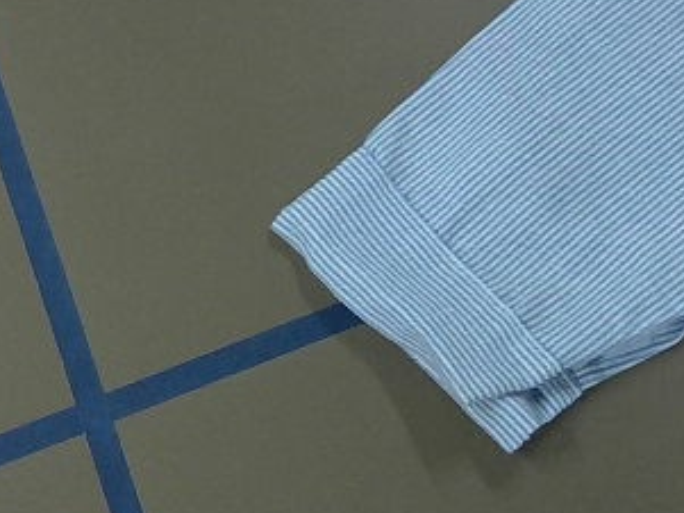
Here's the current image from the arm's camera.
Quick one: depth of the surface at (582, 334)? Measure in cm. 35.4 centimeters.
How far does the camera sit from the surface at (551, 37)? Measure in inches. 15.1 inches.
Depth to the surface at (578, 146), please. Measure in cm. 37.1 centimeters.
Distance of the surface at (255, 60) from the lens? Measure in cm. 38.8 centimeters.
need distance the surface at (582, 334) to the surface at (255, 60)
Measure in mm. 154 millimeters.
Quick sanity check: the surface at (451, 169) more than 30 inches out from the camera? No.
